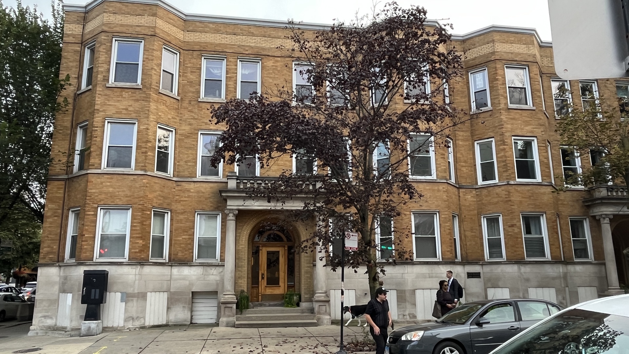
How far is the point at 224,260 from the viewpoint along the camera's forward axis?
1783cm

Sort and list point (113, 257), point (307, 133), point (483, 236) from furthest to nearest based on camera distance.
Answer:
point (483, 236), point (113, 257), point (307, 133)

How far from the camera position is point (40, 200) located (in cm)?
2111

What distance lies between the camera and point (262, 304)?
58.6 feet

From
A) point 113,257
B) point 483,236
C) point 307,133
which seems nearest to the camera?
point 307,133

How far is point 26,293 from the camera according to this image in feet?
102

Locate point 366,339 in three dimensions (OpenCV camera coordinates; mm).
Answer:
(1395, 4351, 12500)

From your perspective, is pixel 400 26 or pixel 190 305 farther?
pixel 190 305

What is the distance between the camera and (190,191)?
1823 centimetres

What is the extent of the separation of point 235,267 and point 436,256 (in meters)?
7.93

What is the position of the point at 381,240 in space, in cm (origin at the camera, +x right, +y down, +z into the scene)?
(264, 249, 1841)

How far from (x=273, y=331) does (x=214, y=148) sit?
7622 millimetres

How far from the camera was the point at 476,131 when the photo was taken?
20.2 metres

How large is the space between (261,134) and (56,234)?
1041cm

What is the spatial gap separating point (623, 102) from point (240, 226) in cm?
1517

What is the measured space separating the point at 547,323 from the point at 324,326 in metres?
13.3

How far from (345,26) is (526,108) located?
887 cm

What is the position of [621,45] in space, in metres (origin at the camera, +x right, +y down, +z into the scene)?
(1.41, -0.61, 2.14)

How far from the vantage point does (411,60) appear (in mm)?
11477

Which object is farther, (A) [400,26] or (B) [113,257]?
(B) [113,257]

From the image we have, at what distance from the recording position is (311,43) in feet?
64.3

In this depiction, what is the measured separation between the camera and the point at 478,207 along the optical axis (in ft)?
64.6
